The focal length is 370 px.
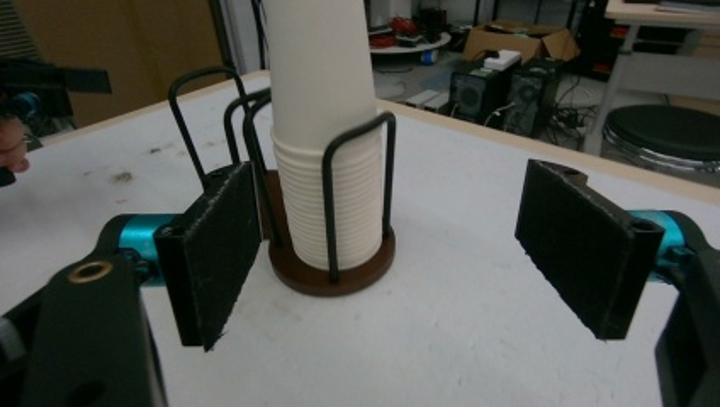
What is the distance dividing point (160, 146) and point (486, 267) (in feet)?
1.444

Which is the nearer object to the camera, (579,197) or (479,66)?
(579,197)

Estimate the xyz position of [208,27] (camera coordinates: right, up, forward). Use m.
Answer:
(-0.779, 0.901, 1.886)

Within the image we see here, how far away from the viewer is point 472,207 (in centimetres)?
36.3

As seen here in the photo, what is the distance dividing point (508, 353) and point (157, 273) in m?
0.228

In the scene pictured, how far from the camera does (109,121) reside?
2.029 feet

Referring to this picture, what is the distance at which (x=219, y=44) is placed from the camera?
1.999 m

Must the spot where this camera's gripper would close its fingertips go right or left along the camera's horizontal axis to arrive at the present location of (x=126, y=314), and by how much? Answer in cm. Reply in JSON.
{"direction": "left", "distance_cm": 4.4}

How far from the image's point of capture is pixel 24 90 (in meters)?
0.292

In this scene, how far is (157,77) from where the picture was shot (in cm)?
181.4

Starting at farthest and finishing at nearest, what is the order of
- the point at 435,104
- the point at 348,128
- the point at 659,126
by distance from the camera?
1. the point at 435,104
2. the point at 659,126
3. the point at 348,128

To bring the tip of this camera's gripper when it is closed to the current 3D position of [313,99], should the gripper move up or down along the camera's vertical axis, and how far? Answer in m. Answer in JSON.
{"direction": "up", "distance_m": 0.066}

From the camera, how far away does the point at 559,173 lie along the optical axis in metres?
0.094

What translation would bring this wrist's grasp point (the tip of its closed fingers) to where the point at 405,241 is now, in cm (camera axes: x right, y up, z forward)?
(3.1, -2.8, 21.5)

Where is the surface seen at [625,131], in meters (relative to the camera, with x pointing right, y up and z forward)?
(0.683, 0.184, 0.940)

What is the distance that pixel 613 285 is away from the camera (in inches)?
2.84

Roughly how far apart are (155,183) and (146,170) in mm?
41

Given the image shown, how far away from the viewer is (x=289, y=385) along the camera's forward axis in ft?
0.742

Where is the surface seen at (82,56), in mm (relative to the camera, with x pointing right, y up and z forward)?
(-1211, 640, 1600)

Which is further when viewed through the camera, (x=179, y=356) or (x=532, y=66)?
(x=532, y=66)

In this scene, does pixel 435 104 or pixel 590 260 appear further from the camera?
pixel 435 104

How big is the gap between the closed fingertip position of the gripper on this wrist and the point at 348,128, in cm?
12.5

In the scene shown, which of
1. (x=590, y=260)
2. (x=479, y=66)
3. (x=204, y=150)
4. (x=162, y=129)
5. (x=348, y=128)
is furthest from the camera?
(x=479, y=66)

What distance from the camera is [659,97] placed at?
2.047 m

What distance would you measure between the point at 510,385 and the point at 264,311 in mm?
172

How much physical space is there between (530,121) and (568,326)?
5.429ft

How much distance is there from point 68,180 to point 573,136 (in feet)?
6.675
